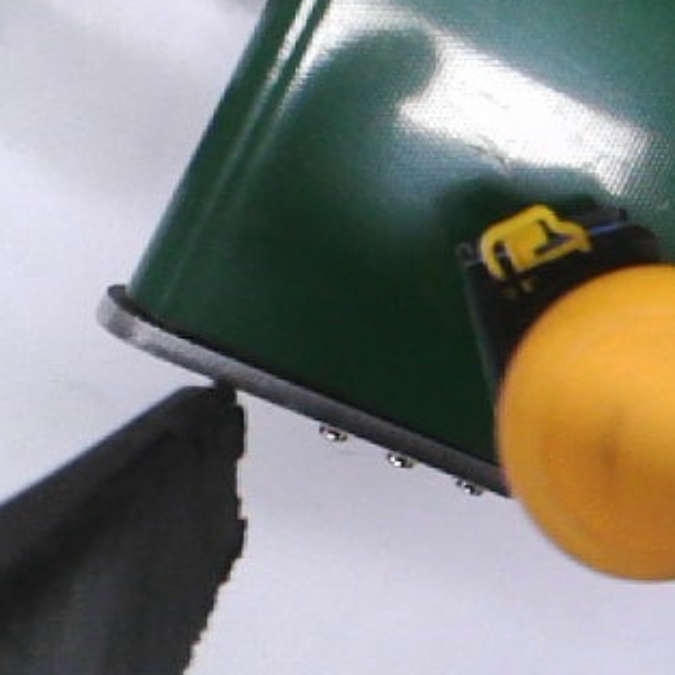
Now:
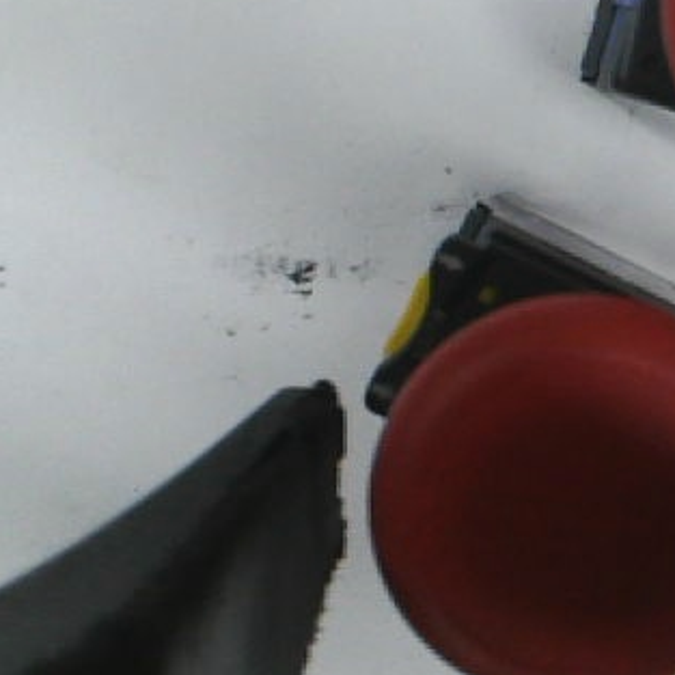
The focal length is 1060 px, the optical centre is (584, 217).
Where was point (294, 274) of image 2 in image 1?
out of view
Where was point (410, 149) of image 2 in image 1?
out of view
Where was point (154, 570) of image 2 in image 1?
on the gripper
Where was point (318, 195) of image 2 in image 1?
out of view
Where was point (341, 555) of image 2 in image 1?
on the gripper
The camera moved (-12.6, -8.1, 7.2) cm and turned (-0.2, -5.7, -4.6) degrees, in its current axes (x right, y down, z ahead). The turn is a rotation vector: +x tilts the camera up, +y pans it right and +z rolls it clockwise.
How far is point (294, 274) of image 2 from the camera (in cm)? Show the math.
Same point in image 1: out of view, so can't triangulate
Estimated depth ≈ 16.7 cm
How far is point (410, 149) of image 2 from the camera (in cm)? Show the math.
Same point in image 1: out of view, so can't triangulate
Estimated depth ≈ 16.6 cm
